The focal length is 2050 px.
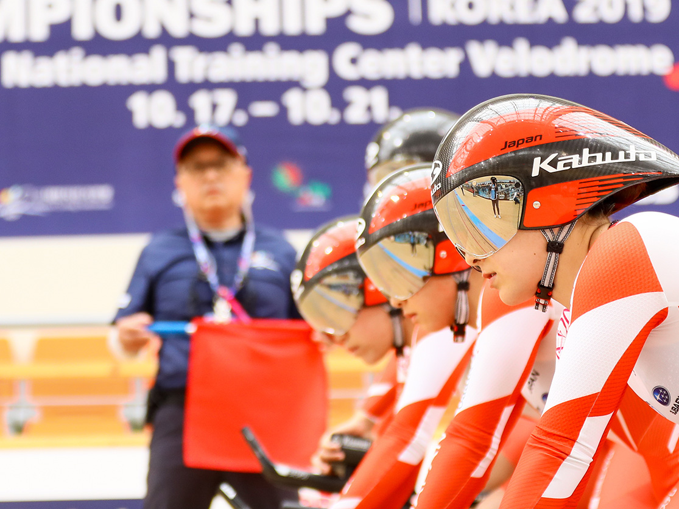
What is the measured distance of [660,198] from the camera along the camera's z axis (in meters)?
14.1

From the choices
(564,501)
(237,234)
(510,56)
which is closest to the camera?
(564,501)

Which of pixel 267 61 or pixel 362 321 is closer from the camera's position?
pixel 362 321

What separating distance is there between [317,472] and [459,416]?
2.56 m

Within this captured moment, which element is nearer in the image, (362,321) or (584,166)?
(584,166)

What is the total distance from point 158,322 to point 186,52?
6567mm

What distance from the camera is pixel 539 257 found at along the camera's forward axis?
11.1 feet

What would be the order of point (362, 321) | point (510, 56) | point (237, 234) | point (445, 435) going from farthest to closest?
1. point (510, 56)
2. point (237, 234)
3. point (362, 321)
4. point (445, 435)

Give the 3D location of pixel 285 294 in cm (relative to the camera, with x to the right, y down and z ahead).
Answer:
(-23, 17, 877)

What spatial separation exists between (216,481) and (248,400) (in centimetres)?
35

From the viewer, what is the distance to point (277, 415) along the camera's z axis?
27.5ft

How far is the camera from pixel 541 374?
15.1 feet

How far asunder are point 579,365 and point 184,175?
5623 mm

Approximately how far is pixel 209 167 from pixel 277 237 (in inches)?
24.4

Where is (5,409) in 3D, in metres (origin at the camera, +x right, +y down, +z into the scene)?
(-1.86, 0.86, 11.37)

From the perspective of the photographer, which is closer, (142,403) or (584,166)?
(584,166)

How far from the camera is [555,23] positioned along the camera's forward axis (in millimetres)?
14574

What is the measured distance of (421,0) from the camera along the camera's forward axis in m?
14.7

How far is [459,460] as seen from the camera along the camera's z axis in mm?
3982

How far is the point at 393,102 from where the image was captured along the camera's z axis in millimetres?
14719

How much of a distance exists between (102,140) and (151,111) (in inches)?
16.3

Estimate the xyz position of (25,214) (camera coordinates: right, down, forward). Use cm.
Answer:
(-227, -29, 1479)

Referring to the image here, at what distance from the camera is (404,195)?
469 cm
